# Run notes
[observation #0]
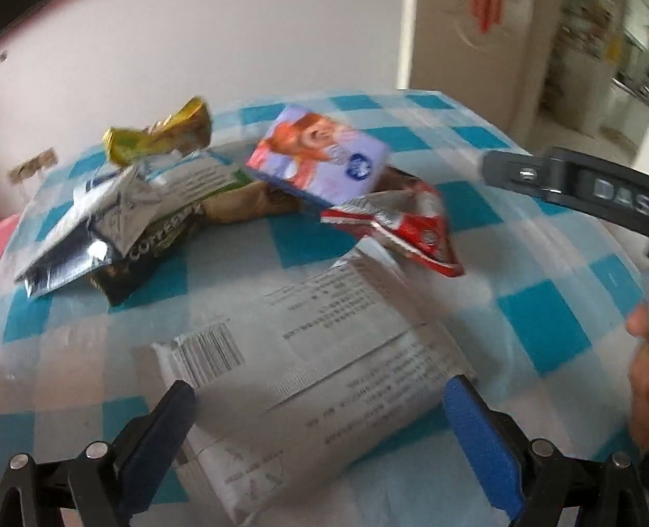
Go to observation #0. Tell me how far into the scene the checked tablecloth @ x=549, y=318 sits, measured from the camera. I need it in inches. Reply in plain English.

The checked tablecloth @ x=549, y=318 has a depth from the camera of 6.4 inches.

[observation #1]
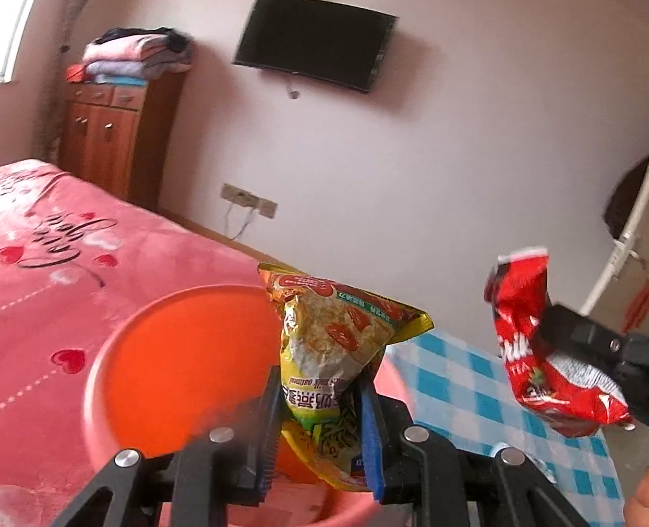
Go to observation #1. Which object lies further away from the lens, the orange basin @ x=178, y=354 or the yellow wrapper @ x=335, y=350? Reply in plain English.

Of the pair the orange basin @ x=178, y=354 and the yellow wrapper @ x=335, y=350, the one farther out is the orange basin.

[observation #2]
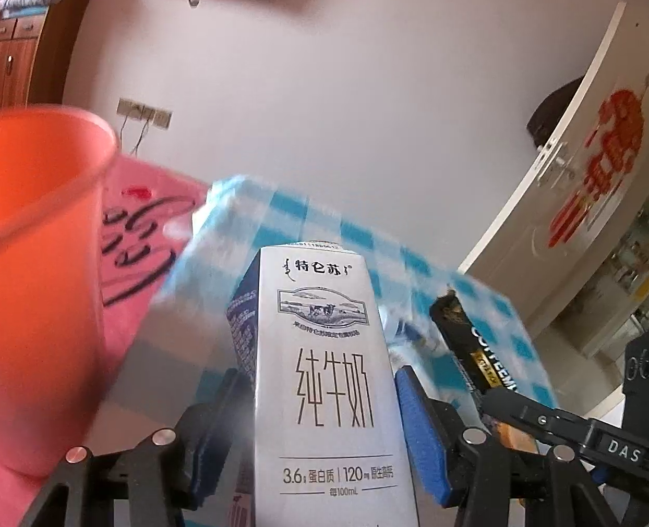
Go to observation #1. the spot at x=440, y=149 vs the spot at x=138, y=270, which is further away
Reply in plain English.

Of the pair the spot at x=440, y=149 and the spot at x=138, y=270, the one farther out is the spot at x=440, y=149.

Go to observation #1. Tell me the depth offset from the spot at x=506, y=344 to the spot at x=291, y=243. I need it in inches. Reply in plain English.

The depth gap between the spot at x=506, y=344 and the farther spot at x=291, y=243 is 63.2 inches.

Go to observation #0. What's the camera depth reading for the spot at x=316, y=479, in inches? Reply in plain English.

The estimated depth of the spot at x=316, y=479 from the camera is 4.2 inches.

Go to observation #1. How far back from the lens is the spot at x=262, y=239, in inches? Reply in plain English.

The distance between the lens and the spot at x=262, y=239 is 69.6 inches.

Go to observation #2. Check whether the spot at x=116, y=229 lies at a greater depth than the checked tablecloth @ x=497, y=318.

No.

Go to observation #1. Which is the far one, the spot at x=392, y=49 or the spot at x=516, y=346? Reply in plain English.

Comparing the spot at x=516, y=346 and the spot at x=392, y=49, the more distant object is the spot at x=392, y=49.

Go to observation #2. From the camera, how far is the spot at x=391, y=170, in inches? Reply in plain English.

From where the picture was taken, the spot at x=391, y=170 is about 57.7 inches away.

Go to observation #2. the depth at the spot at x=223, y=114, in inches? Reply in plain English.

The distance from the camera to the spot at x=223, y=114 is 53.3 inches.

